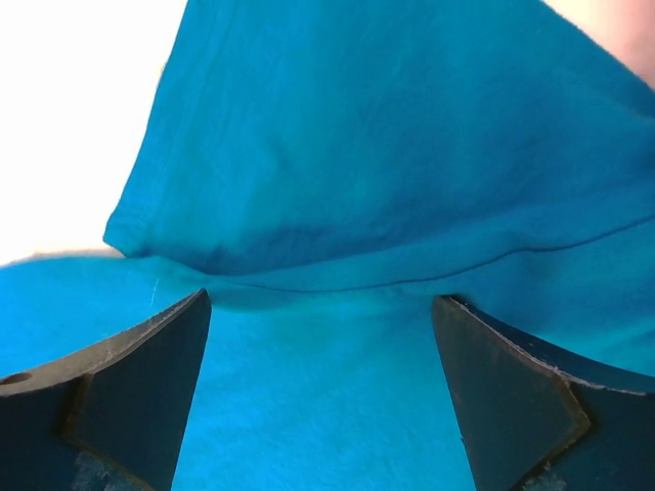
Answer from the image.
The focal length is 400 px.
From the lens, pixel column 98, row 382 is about 7.7 cm away.
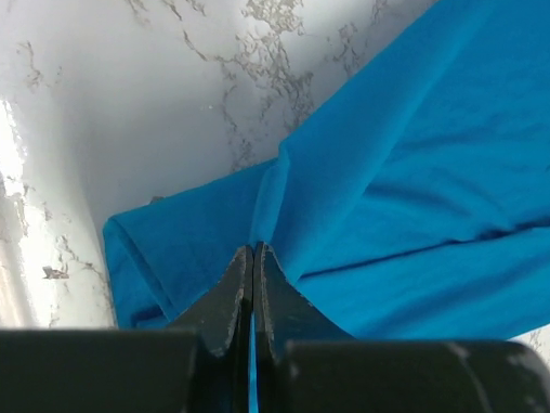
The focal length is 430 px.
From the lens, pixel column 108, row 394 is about 3.1 cm away.
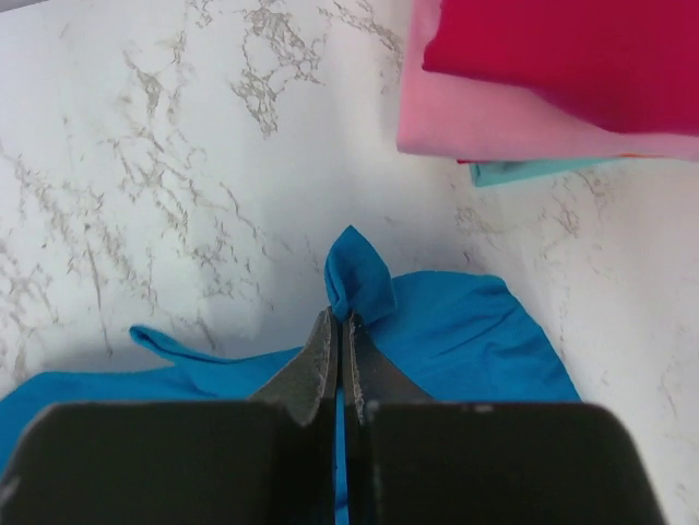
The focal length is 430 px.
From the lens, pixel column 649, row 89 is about 18.7 cm away.
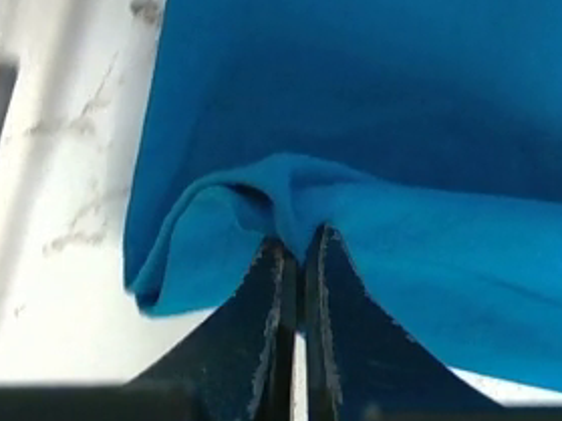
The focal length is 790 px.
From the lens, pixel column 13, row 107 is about 19.7 cm away.
